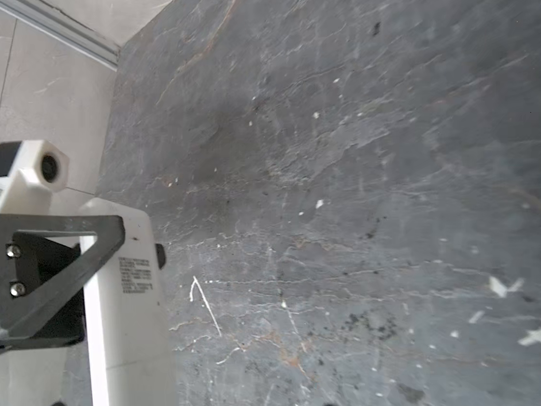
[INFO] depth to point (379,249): 0.228 meters
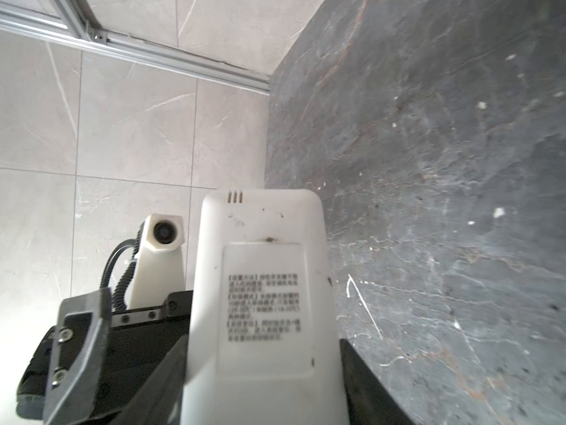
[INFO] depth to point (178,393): 0.075 meters
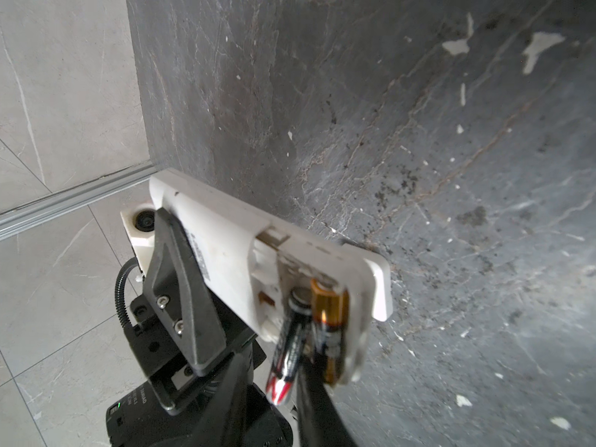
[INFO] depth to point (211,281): 0.117 meters
